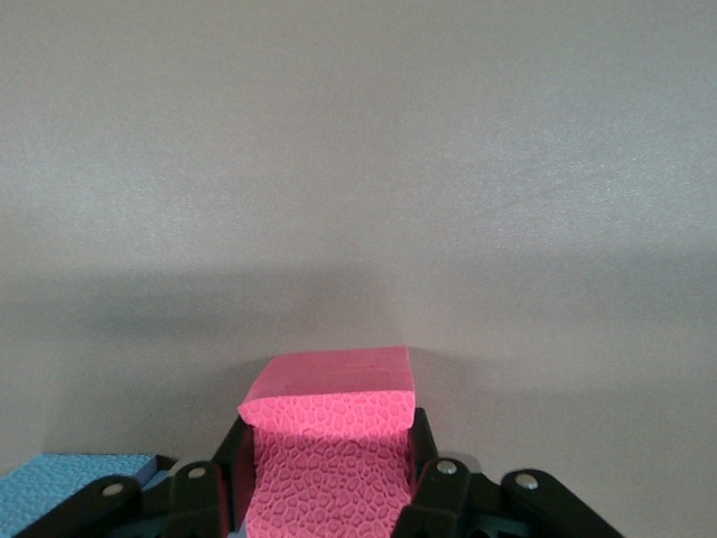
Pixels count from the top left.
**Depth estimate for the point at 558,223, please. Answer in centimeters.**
Somewhere near 18.9 centimeters.

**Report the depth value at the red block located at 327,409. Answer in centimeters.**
Approximately 14.1 centimeters.

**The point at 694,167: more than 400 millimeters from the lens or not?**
No.

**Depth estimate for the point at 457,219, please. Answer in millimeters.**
It's about 191 millimeters away.

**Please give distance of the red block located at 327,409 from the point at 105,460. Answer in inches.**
Approximately 5.2 inches.

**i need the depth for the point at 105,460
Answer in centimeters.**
Close to 20.3 centimeters.

